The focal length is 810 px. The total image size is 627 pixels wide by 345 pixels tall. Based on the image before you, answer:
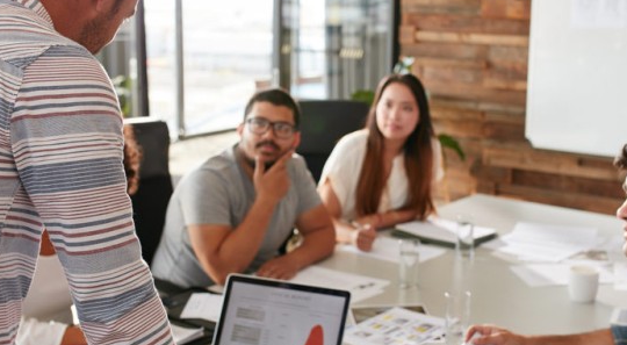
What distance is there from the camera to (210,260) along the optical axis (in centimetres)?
231

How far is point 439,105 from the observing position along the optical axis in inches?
184

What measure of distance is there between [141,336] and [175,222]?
57.6 inches

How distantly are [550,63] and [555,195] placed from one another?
73cm

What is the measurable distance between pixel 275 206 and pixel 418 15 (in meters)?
2.46

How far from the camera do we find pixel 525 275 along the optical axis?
2.46 metres

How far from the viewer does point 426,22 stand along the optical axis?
15.2ft

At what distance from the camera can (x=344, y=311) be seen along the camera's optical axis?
5.63 feet

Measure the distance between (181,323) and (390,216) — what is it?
1287mm

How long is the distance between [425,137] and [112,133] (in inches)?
97.8

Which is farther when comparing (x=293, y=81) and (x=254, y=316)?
(x=293, y=81)

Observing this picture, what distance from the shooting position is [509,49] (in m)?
4.36

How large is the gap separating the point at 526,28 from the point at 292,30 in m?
1.64

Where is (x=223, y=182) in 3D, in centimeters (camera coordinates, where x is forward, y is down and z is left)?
(246, 3, 27)

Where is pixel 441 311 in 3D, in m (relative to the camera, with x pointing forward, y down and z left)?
(2.14, 0.37, -0.34)

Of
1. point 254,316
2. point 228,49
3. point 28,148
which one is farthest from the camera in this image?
point 228,49

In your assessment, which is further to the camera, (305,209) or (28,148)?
(305,209)

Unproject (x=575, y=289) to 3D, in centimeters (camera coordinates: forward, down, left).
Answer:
(224, 33, -73)

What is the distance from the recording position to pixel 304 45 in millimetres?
5317

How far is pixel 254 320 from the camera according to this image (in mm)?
1778

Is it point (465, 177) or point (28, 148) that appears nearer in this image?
point (28, 148)

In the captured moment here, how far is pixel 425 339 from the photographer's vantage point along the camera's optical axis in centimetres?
194

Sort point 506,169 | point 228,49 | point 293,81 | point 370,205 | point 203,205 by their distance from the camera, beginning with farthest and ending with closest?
point 228,49 > point 293,81 > point 506,169 > point 370,205 > point 203,205
